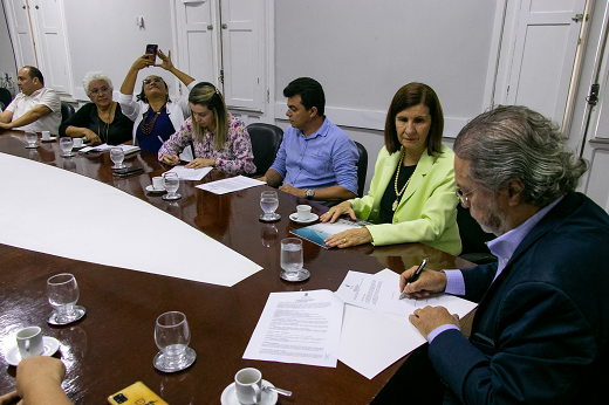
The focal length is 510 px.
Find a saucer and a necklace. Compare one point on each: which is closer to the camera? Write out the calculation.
Saucer: pixel (47, 351), depth ≈ 104.1 cm
Necklace: pixel (395, 184), depth ≈ 194.5 cm
Comparison: 104.1 < 194.5
Closer: saucer
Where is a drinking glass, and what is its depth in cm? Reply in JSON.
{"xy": [172, 343], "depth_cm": 101.7}
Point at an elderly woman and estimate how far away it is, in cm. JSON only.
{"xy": [408, 180], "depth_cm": 185.6}
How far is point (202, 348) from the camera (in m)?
1.064
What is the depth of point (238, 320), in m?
1.156
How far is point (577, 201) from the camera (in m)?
1.034
